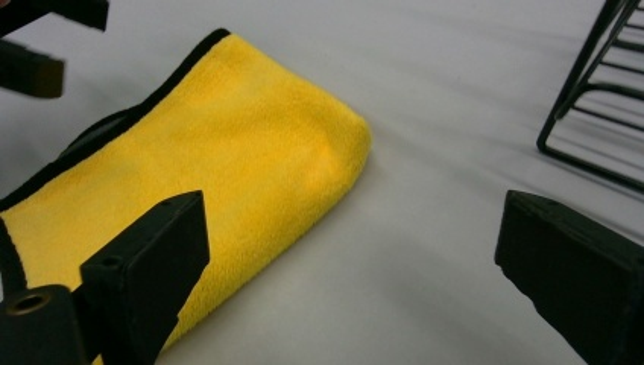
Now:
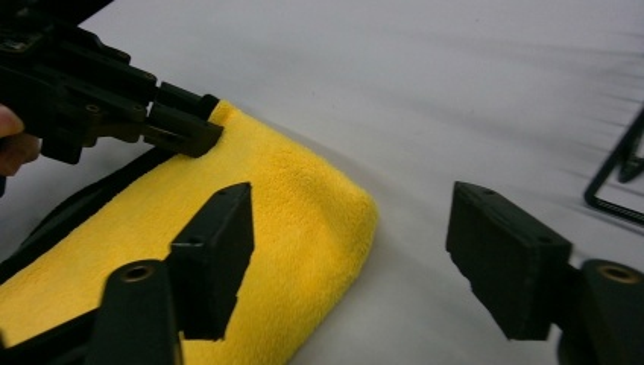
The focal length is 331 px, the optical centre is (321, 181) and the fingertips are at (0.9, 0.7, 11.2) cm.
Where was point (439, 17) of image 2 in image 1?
out of view
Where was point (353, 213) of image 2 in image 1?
[352, 134]
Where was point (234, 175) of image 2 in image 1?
[252, 103]
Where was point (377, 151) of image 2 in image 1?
[375, 99]
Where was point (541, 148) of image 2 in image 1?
[507, 107]
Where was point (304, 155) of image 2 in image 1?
[315, 90]
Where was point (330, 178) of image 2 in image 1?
[336, 108]
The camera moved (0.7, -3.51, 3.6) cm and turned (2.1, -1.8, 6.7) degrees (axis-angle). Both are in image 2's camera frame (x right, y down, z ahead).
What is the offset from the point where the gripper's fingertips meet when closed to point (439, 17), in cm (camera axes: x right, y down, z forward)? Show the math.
Match in image 1: out of view, so can't triangulate
Depth: about 25.2 cm
Right of the camera: about 9.1 cm
Down from the camera: about -12.6 cm
Offset = (right, down, depth) - fingertips = (9.1, -12.6, 25.2) - (0.9, 0.7, 11.2) = (8.2, -13.3, 14.0) cm
Would the fingertips close on that exact spot? no
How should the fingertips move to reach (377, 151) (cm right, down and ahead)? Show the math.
Match in image 1: (375, 99)
Lens distortion: small
Without the rotation = (375, 99) rotated by (-2.1, 1.8, -6.7) degrees = (376, 105)
Disparity in y = 105 - 151 = -46 px
Pixels from centre = 105 - 181 = -76 px
Depth = (focal length * move down - pixels from centre * move ahead) / disparity = (331 * (-3.51) - (-76) * 3.6) / (-46) = (-1161.81 - (-273.6)) / (-46) = -888.21 / (-46) = 19.3 cm
Right of the camera = (x - centre x) * depth / focal length = (377 - 321) * 19.3 / 331 = 3.3 cm
Down from the camera = (y - centre y) * depth / focal length = (151 - 181) * 19.3 / 331 = -1.7 cm
Offset = (right, down, depth) - fingertips = (3.3, -1.7, 19.3) - (0.9, 0.7, 11.2) = (2.4, -2.4, 8.1) cm
Would the fingertips close on that exact spot? no
